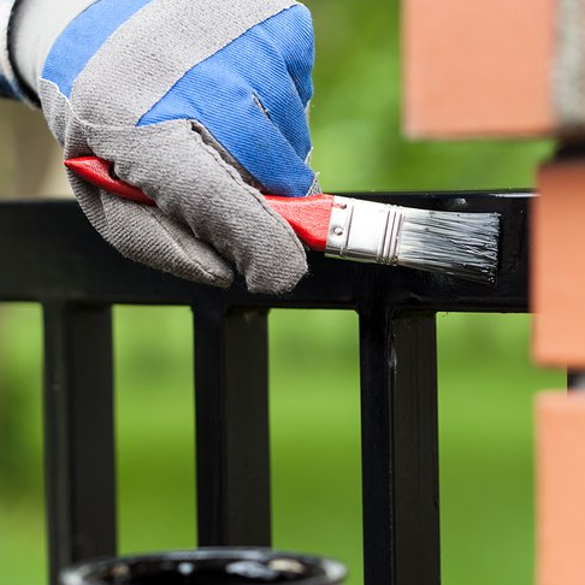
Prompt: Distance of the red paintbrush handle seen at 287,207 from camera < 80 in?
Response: yes

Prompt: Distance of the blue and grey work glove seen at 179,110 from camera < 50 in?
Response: yes

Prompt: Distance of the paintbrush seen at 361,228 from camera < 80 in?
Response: yes

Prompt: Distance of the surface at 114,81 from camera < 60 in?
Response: yes

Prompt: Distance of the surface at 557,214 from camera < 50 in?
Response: yes

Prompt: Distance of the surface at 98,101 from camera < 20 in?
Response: no

